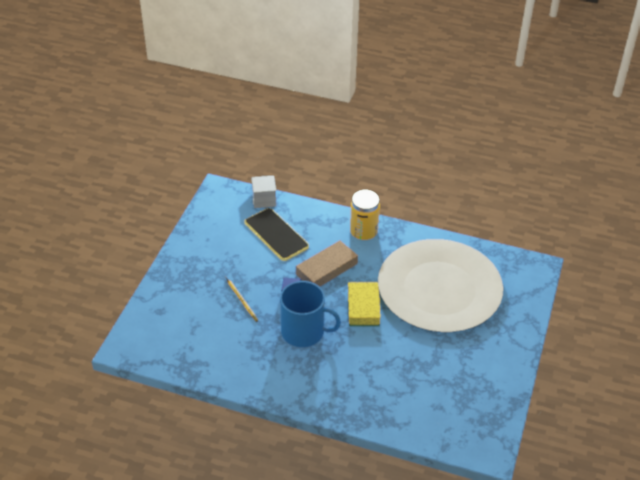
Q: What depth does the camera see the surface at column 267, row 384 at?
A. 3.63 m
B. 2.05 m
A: B. 2.05 m
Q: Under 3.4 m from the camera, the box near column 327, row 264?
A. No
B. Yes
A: B. Yes
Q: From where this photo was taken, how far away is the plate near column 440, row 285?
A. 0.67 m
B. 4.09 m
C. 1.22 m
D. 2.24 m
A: D. 2.24 m
